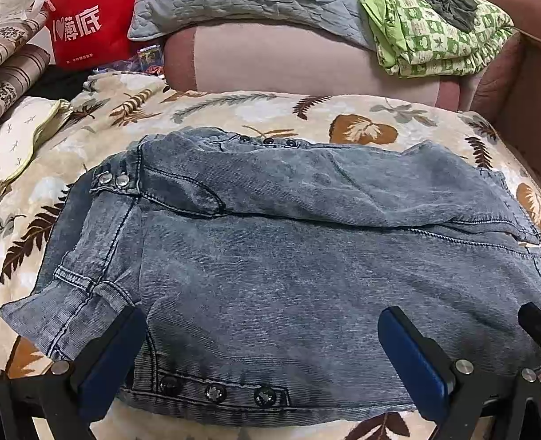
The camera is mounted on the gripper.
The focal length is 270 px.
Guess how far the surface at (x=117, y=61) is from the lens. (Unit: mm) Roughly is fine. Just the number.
538

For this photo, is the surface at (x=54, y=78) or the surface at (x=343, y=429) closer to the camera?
surface at (x=343, y=429)

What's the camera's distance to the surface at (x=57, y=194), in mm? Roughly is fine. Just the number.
269

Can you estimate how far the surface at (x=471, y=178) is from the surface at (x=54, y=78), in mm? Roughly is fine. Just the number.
872

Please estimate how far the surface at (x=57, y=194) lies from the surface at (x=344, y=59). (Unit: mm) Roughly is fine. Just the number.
616

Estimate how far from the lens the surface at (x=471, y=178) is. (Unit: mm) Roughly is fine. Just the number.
267

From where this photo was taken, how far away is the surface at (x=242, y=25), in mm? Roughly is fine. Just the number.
517

